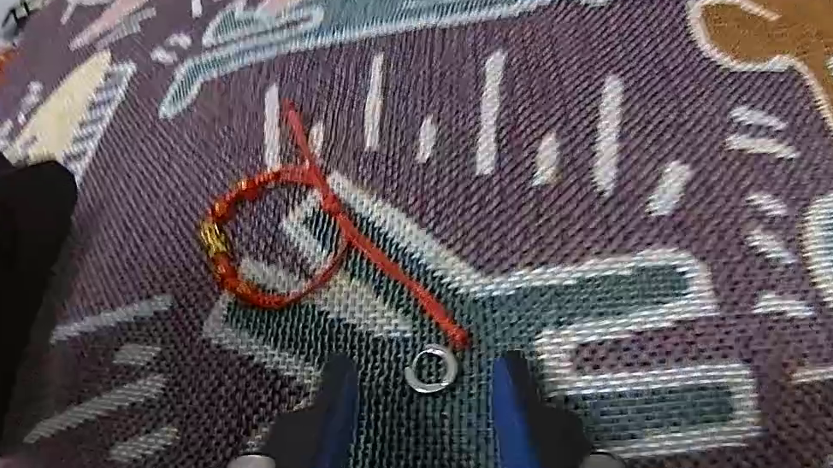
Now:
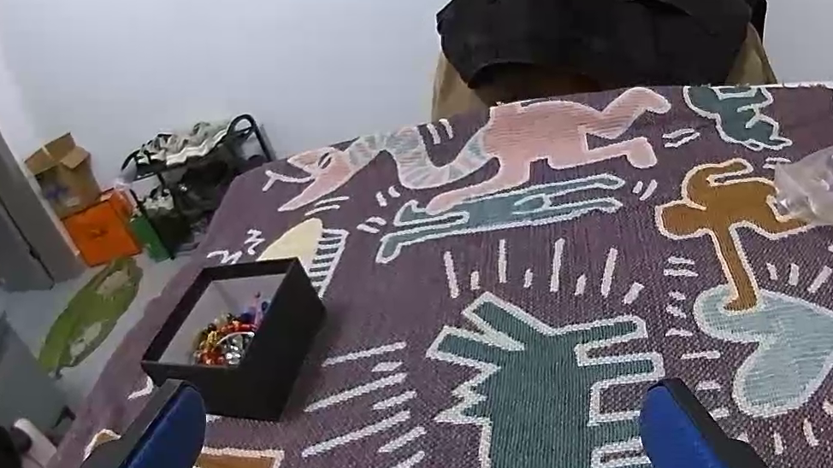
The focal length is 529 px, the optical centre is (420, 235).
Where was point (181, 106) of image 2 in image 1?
out of view
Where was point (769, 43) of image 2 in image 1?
out of view
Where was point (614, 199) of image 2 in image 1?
out of view
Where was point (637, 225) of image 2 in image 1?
[654, 34]
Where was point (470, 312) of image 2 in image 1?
[298, 223]
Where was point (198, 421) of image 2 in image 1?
on the gripper
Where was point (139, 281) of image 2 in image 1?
hidden
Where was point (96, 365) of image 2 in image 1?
out of view
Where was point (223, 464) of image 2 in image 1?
out of view
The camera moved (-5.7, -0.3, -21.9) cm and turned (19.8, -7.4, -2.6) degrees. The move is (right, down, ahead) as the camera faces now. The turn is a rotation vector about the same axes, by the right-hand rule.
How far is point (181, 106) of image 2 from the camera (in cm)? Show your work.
Match in image 1: out of view, so can't triangulate
Estimated depth ≈ 201.5 cm
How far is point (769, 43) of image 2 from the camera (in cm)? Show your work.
Match in image 1: out of view, so can't triangulate
Estimated depth ≈ 134.4 cm
